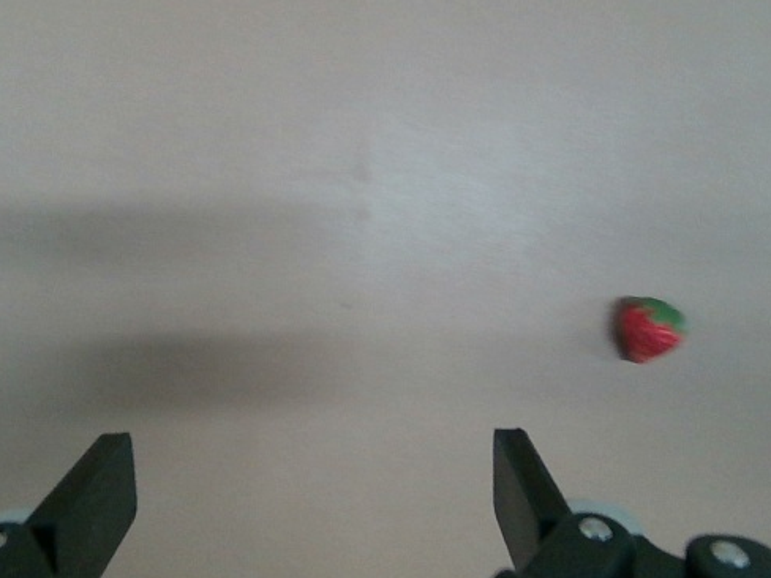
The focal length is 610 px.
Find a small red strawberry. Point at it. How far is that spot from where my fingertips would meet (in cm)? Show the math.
Where the fingertips would meet: pixel (314, 439), depth: about 16.4 cm
Small red strawberry: pixel (651, 326), depth: about 32.6 cm
Forward = object depth - fingertip depth = 32.6 - 16.4 = 16.2 cm
Right of the fingertips: about 17.0 cm
Down from the fingertips: about -0.1 cm
Total distance = sqrt(forward^2 + right^2 + down^2) = sqrt(16.2^2 + 17.0^2 + (-0.1)^2) = 23.5 cm
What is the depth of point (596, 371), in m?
0.343
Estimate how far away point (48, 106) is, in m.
0.307
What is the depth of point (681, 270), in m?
0.349
